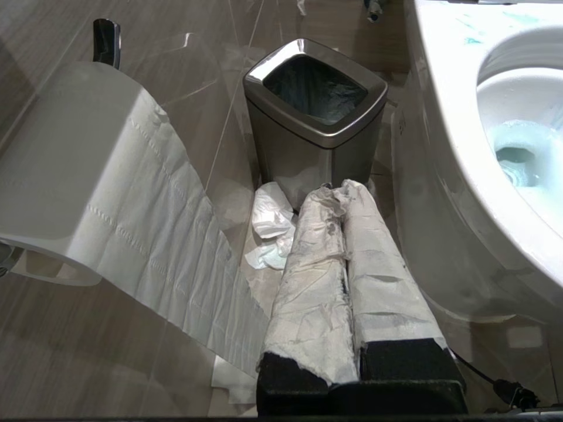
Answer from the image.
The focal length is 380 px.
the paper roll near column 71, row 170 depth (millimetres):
174
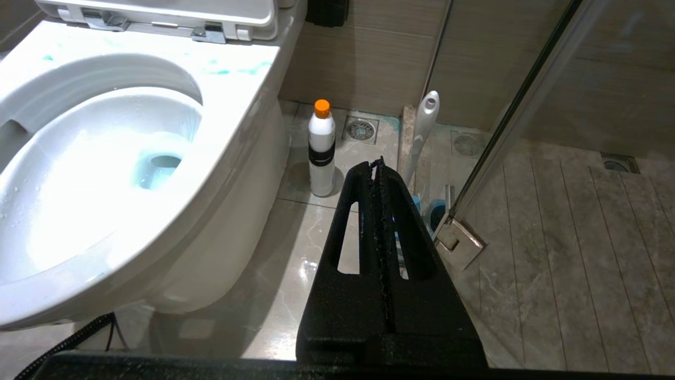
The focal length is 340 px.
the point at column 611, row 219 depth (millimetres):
864
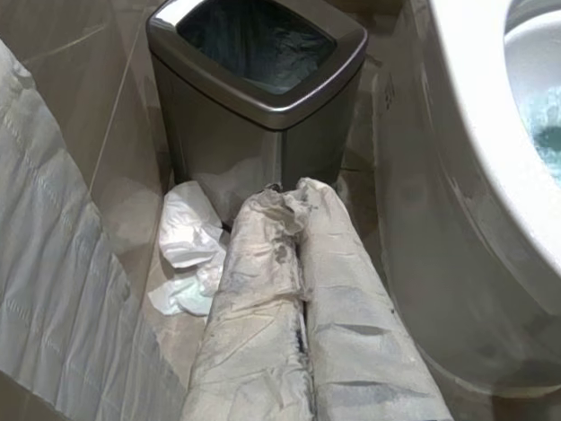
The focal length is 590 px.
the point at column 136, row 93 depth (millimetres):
706
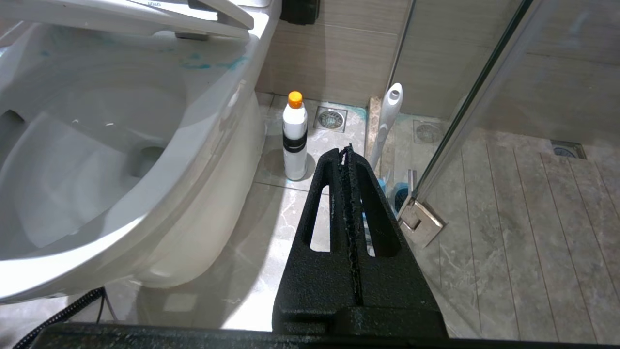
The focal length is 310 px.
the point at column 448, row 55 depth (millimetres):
805
